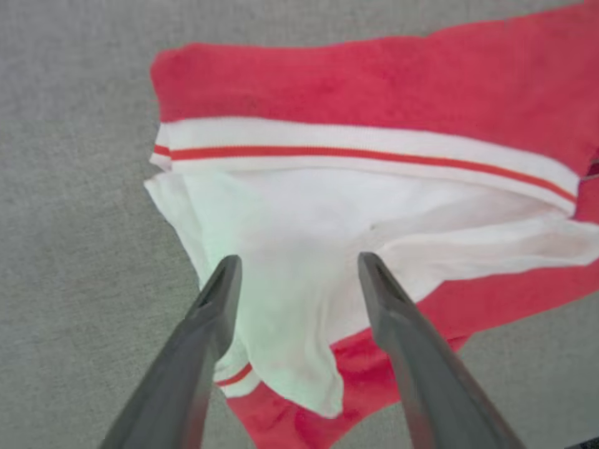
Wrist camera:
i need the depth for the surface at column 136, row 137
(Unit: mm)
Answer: about 138 mm
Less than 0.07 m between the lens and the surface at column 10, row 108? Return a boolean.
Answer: false
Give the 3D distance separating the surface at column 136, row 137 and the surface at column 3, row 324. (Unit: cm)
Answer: about 11.2 cm
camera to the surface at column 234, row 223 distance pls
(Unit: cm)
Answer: about 11.8 cm
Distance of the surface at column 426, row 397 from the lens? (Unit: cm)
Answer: about 6.0 cm
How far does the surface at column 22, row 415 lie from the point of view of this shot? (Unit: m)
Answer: about 0.151 m
